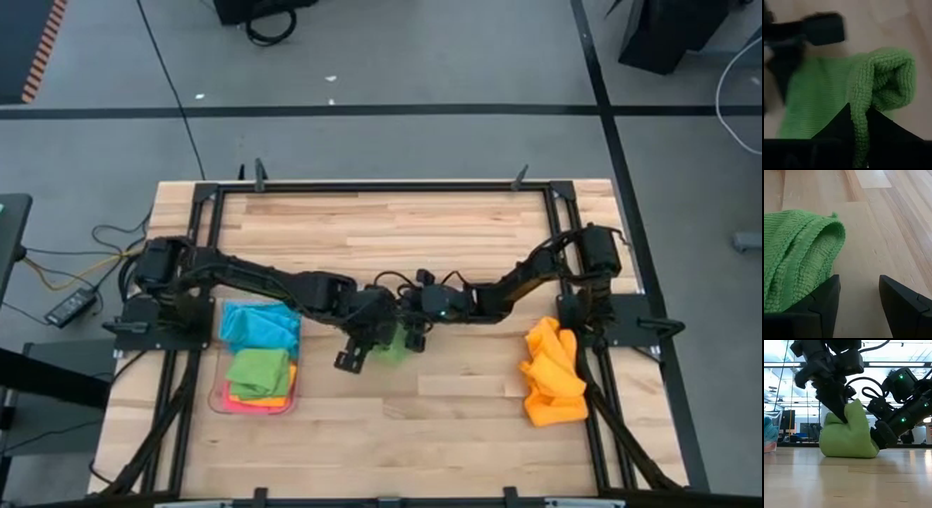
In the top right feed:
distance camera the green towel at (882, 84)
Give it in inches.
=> The green towel at (882, 84) sits about 4.5 in away.
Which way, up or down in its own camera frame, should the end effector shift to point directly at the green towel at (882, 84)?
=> That's a move up.
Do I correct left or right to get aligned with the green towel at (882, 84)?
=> The answer is right.
